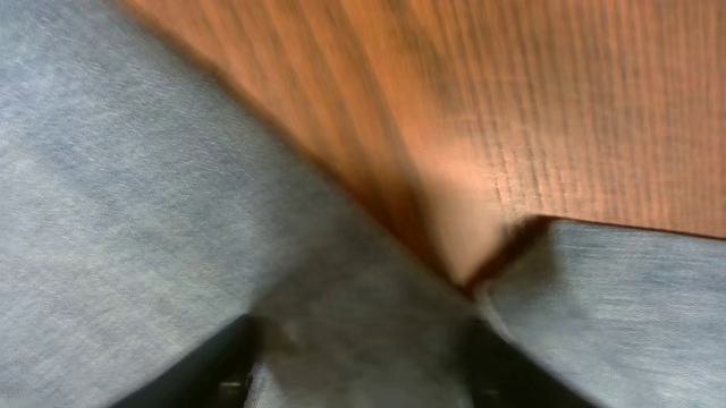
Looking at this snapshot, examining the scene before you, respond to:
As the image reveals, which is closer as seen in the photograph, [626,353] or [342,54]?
[342,54]

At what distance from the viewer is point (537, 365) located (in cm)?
6.8

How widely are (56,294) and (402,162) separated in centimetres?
9.4

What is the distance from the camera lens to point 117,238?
90mm

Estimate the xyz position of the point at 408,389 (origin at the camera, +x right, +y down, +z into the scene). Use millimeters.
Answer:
(13, 53, 104)

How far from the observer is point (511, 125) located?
0.086 meters

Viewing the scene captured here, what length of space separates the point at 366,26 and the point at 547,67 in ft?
0.136

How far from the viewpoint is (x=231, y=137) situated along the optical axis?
84 millimetres

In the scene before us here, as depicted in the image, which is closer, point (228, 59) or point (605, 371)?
point (228, 59)

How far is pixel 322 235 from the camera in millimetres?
91

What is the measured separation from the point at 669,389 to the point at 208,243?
0.450 feet

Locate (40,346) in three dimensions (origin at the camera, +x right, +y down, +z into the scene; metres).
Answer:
(-0.086, 0.038, 0.097)

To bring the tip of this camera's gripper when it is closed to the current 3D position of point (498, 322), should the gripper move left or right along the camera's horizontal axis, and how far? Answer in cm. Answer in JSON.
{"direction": "right", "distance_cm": 3.7}

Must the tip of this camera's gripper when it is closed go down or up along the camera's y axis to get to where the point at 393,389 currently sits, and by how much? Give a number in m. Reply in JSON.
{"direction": "down", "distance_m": 0.019}

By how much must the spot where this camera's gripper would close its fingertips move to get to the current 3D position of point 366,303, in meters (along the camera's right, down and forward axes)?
(0.002, -0.008, 0.002)

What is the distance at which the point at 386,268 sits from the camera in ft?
0.309

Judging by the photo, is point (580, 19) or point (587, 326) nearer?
point (580, 19)

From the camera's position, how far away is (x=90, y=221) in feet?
0.290

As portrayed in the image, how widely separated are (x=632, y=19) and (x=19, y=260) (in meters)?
0.155

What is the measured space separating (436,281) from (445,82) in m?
0.049

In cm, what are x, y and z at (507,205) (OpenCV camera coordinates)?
(3.5, 0.0, 9.1)

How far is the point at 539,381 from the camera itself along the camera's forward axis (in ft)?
0.205

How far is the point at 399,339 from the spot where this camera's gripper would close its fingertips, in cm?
1.2

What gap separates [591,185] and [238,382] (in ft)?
0.316

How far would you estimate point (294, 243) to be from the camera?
9.2cm
